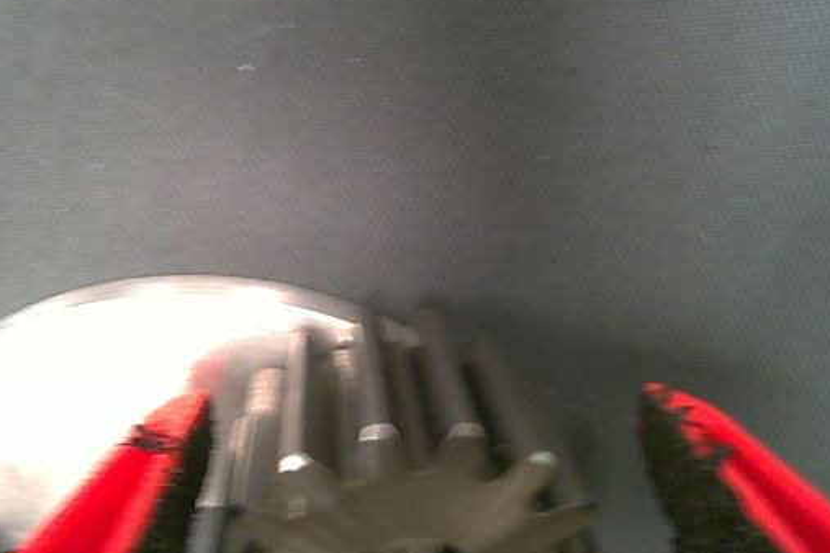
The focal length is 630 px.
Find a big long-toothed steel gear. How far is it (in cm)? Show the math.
Position in the image: (405, 508)
Edges: (230, 476), (575, 476)
Apparent span = 575 - 230 = 345 px
True span ≈ 4.3 cm
Distance from the camera = focal length * true span / apparent span = 630 * 4.3 / 345 = 7.9 cm
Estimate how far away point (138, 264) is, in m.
0.101
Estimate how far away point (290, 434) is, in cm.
7.6
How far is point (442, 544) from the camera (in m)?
0.079
